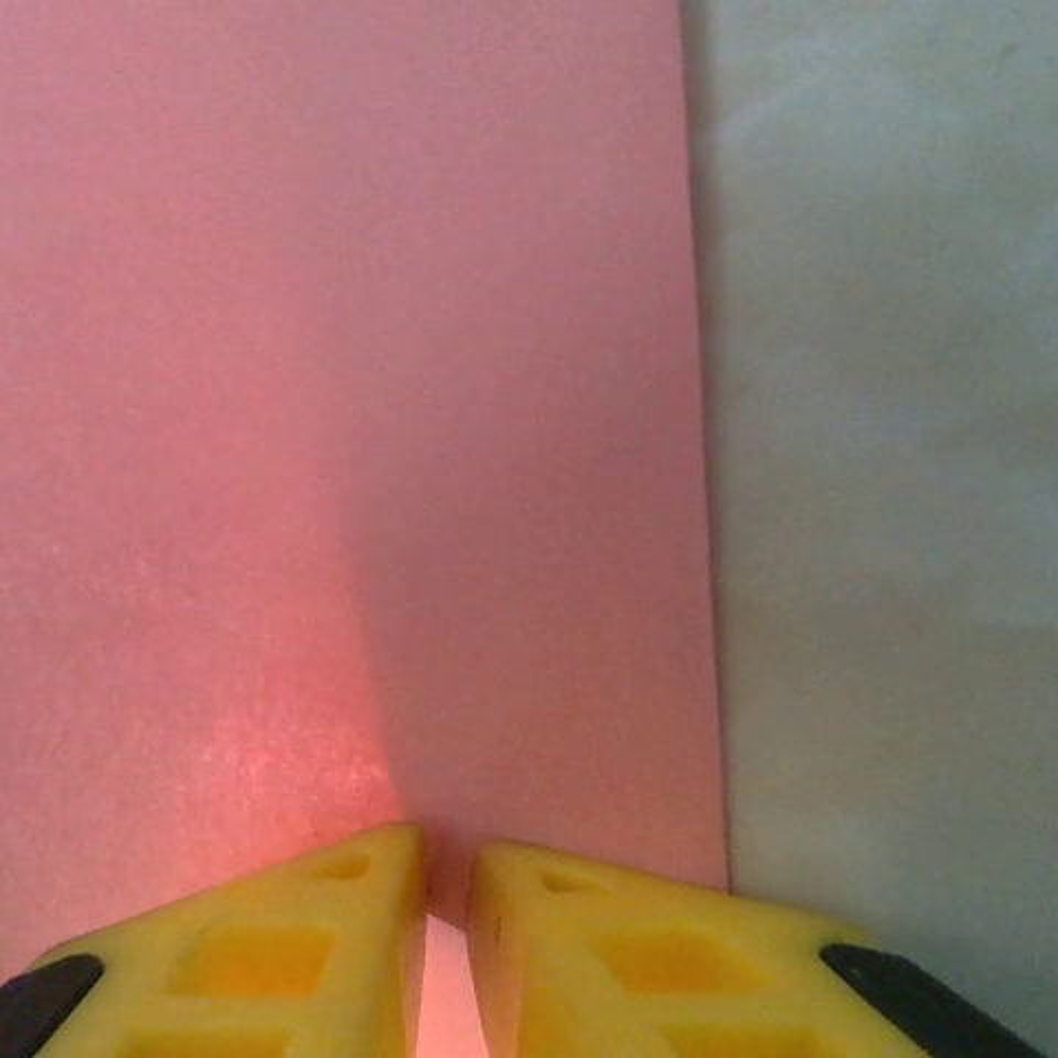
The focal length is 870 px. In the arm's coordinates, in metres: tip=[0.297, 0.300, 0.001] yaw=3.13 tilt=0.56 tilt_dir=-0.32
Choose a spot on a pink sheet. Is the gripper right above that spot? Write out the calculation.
Pink sheet: pixel (245, 472)
Where the gripper would land: (499, 866)
Error right in the image ≈ -0.026 m
Error up in the image ≈ 0.042 m
Image right, in the arm's axes = (cos(yaw), sin(yaw)) = (cos(3.13), sin(3.13)) = (-1.000, 0.012)
Image up, in the arm's axes = (-sin(yaw), cos(yaw)) = (-0.012, -1.000)
Move = error right × image right + error up × image up = -0.026 × (-1.000, 0.012) + 0.042 × (-0.012, -1.000) = (0.025, -0.042) m
New position = tip + move = (0.297, 0.300) + (0.025, -0.042) = (0.322, 0.258) m
Distance to move = √(0.025² + (-0.042)²) = 0.049 m
Lined up (within 0.02 m)? 0.049 ≥ 0.02, so no
